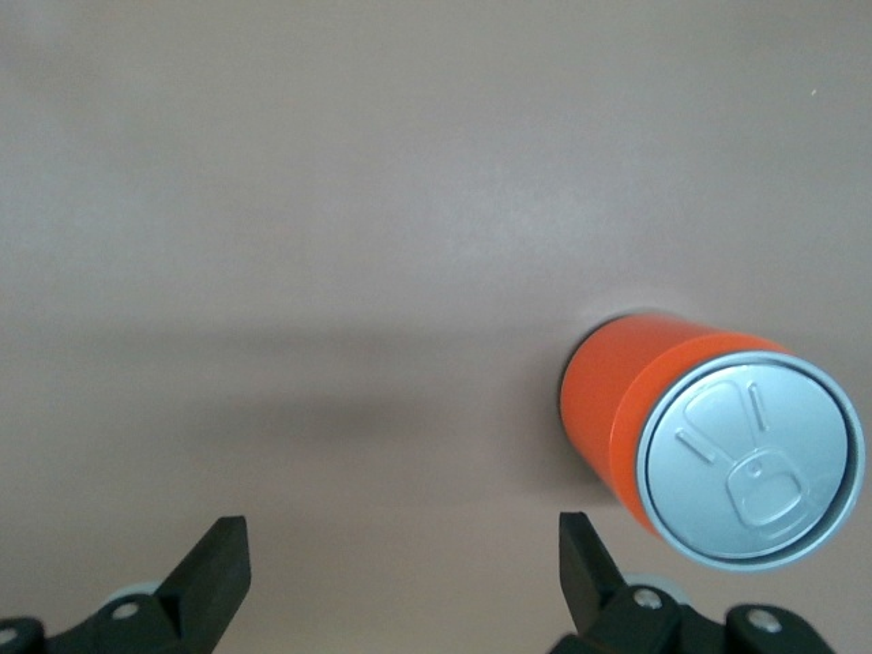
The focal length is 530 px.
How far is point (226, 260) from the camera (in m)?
0.560
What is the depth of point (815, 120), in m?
0.546
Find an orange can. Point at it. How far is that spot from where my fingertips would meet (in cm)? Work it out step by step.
Where the fingertips would meet: at (404, 521), depth ≈ 16.4 cm
Orange can: at (725, 439), depth ≈ 37.6 cm
Ahead = object depth − fingertip depth = 37.6 − 16.4 = 21.2 cm
Right of the fingertips ≈ 21.6 cm
Down from the fingertips ≈ 1.9 cm
Total distance = √(ahead² + right² + down²) = √(21.2² + 21.6² + 1.9²) = 30.3 cm
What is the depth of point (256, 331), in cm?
57.0
